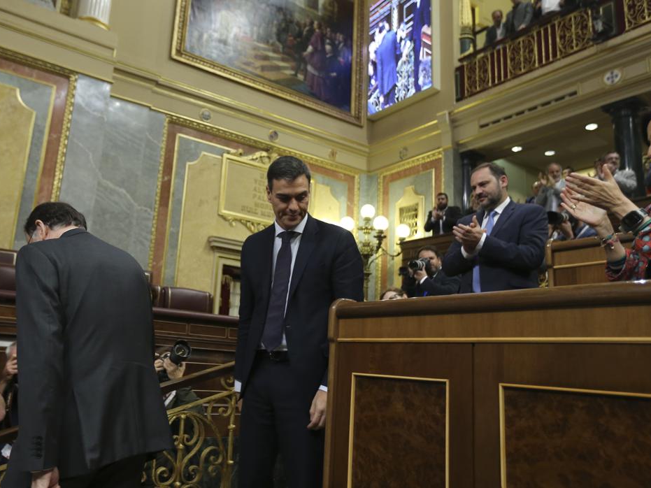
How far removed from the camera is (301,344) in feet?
5.68

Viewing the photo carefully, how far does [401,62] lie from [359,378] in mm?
9696

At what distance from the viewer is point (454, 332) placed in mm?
1310

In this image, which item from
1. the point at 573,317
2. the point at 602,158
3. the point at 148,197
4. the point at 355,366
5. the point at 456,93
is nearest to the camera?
the point at 573,317

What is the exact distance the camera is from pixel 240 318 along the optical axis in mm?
1981

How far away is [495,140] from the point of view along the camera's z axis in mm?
8587

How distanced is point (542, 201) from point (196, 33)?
5.77 m

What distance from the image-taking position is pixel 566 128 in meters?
8.04

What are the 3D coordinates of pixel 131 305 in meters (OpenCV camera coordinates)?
(-0.56, 0.18, 1.58)

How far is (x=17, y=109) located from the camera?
6.56m

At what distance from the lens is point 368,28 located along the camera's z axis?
11.2 meters

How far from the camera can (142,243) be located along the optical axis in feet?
24.7

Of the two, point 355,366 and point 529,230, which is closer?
point 355,366

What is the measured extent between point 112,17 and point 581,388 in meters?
8.31

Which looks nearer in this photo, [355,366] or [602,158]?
[355,366]

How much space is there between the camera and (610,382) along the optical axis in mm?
1051

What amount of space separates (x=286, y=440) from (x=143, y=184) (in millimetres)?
6709

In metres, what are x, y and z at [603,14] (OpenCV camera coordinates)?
(3.51, -2.92, 7.32)

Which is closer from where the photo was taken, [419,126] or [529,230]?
[529,230]

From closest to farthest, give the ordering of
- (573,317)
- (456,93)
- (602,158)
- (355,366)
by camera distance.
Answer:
(573,317) < (355,366) < (602,158) < (456,93)

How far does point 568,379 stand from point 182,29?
8.68m

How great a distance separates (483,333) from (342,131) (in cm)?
930

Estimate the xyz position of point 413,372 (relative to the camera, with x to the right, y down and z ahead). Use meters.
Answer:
(0.21, 0.31, 1.37)
